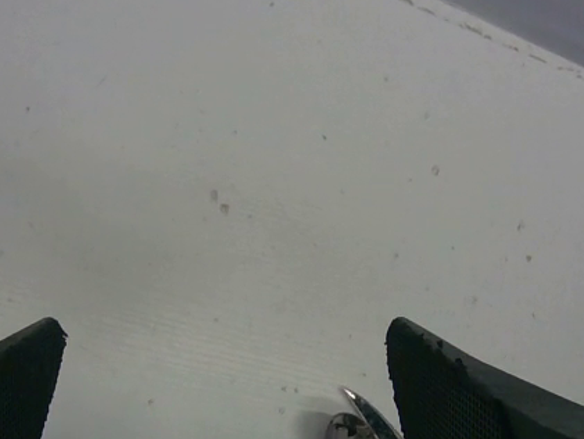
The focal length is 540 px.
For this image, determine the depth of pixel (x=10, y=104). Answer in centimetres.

roughly 32.3 centimetres

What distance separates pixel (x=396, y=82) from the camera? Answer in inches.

roughly 17.7 inches

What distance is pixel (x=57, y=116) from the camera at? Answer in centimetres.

roughly 33.3 centimetres

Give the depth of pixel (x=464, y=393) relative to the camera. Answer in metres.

roughly 0.093 metres

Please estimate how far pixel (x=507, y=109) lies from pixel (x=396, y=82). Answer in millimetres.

roughly 112 millimetres

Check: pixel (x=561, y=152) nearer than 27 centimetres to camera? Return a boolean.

false

